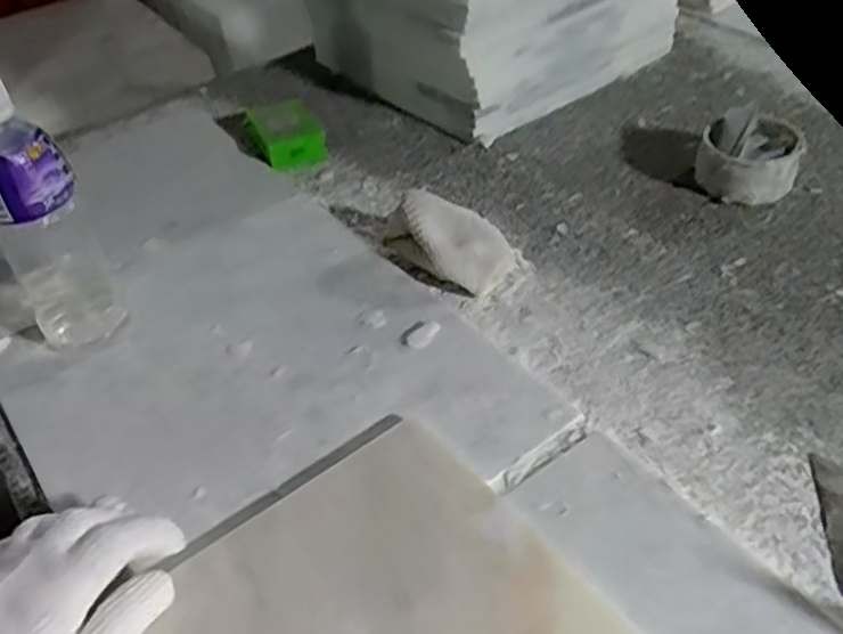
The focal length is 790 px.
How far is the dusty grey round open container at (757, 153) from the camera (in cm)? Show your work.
Edge pixels: (695, 155), (803, 155)
Physical size ≈ 9.6 cm
Apparent size = 803 − 695 = 108 px
Distance from the camera = focal length × physical size ÷ apparent size = 790 × 9.6 ÷ 108 = 70.2 cm
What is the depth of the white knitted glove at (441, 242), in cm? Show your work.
Edge pixels: (395, 209), (507, 275)
Physical size ≈ 10.3 cm
Apparent size = √((507 − 395)² + (275 − 209)²) = 130 px
Distance from the camera = focal length × physical size ÷ apparent size = 790 × 10.3 ÷ 130 = 62.6 cm
